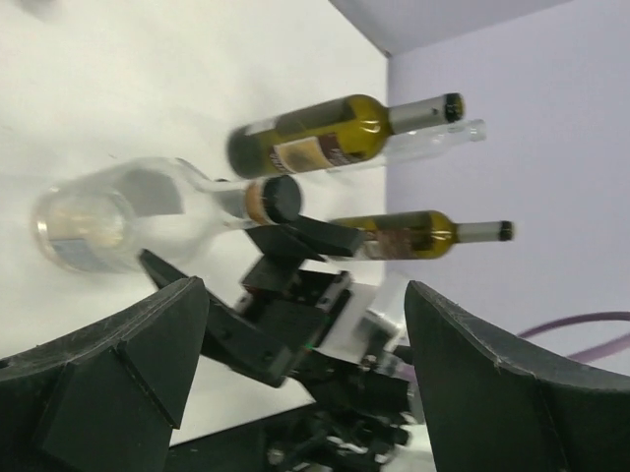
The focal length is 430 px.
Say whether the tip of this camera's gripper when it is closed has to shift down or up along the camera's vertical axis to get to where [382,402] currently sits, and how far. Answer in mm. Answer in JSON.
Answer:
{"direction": "down", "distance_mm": 106}

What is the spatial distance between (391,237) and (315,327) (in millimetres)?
369

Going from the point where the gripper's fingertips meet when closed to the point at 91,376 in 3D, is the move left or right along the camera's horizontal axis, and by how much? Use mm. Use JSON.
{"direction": "left", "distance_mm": 36}

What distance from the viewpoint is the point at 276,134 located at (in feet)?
1.644

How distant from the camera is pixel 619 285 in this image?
0.688m

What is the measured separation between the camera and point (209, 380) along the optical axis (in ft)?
1.675

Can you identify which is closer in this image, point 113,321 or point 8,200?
point 113,321

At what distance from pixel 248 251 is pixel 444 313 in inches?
19.04

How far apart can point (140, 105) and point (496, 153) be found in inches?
26.23

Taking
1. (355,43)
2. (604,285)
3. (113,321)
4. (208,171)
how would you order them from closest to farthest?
(113,321) → (208,171) → (604,285) → (355,43)

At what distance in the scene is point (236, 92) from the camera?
57.1 centimetres

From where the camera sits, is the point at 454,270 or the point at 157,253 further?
the point at 454,270

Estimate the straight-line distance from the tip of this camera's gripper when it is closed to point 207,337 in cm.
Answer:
15.5

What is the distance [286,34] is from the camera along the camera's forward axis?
664 mm

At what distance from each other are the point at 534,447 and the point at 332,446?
0.586 meters

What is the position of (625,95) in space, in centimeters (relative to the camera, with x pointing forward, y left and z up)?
(72.3, -53.2, 24.0)

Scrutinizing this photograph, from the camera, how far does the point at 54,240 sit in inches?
14.49

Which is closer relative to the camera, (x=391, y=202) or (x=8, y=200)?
(x=8, y=200)

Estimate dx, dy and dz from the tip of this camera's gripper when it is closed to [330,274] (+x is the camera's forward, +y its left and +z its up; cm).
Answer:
(18.8, -1.6, -1.2)

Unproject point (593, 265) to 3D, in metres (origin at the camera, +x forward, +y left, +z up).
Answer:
(0.715, -0.472, -0.049)

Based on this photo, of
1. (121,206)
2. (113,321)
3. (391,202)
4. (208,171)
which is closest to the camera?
(113,321)

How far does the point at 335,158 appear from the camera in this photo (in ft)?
1.545

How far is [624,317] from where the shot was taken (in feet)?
2.205

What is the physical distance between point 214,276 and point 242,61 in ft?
0.969

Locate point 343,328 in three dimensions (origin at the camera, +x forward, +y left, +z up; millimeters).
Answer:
(292, -19, -64)

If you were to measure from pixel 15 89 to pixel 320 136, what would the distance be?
280 mm

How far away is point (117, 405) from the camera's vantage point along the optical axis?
3.32 inches
